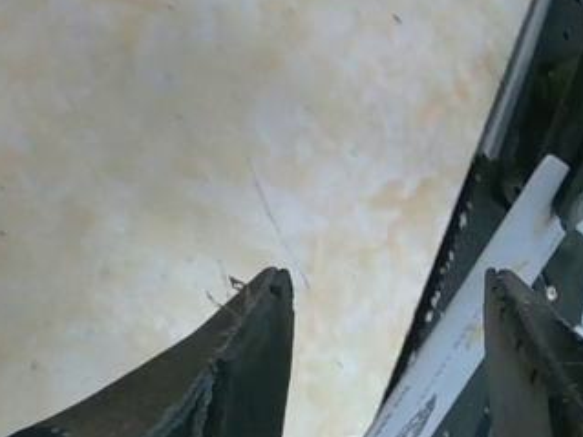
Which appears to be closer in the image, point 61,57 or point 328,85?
point 61,57

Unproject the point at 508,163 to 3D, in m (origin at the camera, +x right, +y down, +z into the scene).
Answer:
(0.132, -0.033, 0.467)

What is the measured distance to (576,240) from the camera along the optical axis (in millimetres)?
494

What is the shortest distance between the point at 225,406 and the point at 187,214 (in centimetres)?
25.9

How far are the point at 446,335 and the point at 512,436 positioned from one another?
3.05 inches

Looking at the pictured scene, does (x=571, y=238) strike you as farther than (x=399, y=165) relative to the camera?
Yes

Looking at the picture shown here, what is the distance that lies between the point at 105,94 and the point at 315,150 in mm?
107

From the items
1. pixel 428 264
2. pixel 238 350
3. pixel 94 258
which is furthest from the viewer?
pixel 428 264

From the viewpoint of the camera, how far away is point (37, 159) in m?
0.31

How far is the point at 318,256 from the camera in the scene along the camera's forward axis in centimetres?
37.9

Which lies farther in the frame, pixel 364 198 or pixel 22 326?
pixel 364 198

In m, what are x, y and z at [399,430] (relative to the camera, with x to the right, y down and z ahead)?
(0.026, 0.050, 0.188)

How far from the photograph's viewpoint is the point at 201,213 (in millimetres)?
347

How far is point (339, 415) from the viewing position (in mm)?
368

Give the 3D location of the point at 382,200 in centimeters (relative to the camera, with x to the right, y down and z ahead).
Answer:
(4.8, -1.0, 41.0)

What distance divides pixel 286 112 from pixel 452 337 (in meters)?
0.22

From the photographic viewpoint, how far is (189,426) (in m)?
0.08

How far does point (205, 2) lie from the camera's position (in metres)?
0.37

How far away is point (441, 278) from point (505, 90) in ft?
0.47

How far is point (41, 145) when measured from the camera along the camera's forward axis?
31.2cm

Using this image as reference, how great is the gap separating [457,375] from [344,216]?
202 mm

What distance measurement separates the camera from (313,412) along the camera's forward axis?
360mm

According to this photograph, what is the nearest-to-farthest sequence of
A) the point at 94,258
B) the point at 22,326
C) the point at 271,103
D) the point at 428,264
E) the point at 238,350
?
the point at 238,350, the point at 22,326, the point at 94,258, the point at 271,103, the point at 428,264
